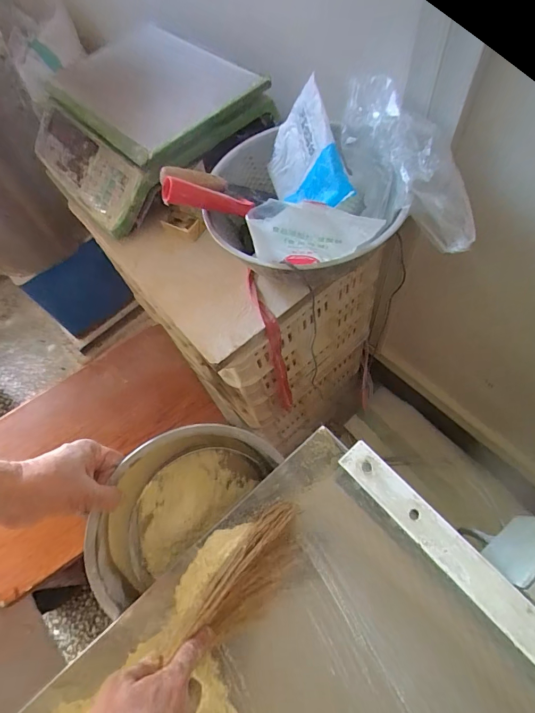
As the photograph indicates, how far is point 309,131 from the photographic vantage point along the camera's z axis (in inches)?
17.84

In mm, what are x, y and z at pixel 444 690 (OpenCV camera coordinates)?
(164, 310, 349)

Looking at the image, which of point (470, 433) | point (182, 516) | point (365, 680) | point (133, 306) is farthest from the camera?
point (133, 306)

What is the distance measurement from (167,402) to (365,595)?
358 millimetres

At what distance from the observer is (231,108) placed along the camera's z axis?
0.536 meters

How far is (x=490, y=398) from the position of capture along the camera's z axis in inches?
30.97

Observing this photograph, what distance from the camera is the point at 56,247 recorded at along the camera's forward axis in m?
0.907

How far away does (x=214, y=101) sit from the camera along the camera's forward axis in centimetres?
73.6

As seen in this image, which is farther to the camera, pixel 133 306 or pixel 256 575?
pixel 133 306

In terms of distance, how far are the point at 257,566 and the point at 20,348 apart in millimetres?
1214

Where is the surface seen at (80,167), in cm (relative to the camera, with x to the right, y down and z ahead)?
(-29.2, -29.6, 58.8)

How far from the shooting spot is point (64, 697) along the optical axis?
0.363m

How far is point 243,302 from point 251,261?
92 mm

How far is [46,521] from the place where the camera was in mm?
503

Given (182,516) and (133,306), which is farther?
(133,306)

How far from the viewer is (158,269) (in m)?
0.568

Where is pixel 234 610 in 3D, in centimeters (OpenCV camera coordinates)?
(-3.4, 26.1, 38.6)

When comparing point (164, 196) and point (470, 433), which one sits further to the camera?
point (470, 433)

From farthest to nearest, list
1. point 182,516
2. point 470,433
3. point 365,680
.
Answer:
point 470,433, point 182,516, point 365,680

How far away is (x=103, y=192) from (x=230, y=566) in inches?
20.92

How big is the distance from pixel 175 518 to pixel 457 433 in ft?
2.455

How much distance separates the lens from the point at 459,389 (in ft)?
2.675

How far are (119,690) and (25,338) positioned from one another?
1270 mm
